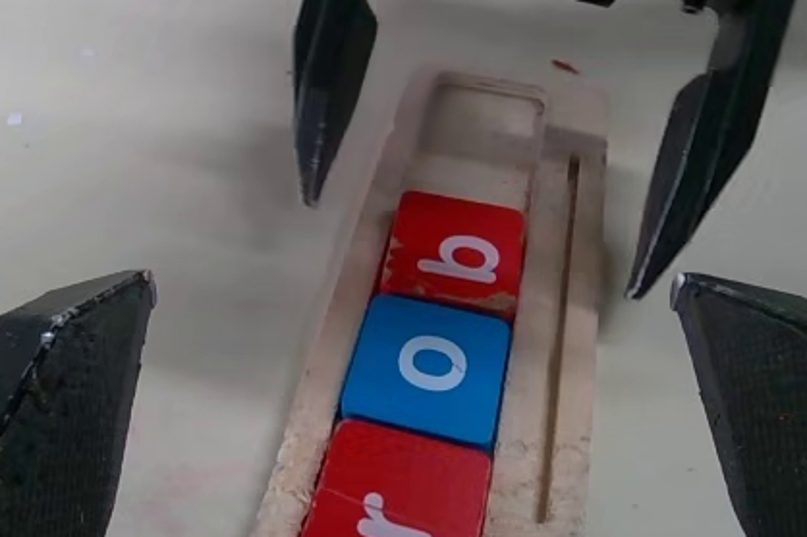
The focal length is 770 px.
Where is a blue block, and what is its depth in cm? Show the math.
Position in the image: (429, 362)
Edge pixels: (355, 353), (502, 385)
Apparent size = √((502 − 355)² + (385 − 353)²) = 150 px
Real size ≈ 3.1 cm
Distance from the camera = focal length × real size / apparent size = 770 × 3.1 / 150 = 15.9 cm
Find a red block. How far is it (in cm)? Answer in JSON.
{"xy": [394, 520], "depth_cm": 13.5}
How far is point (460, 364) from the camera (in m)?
0.157
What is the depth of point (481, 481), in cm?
14.0
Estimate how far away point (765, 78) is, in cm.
15.3
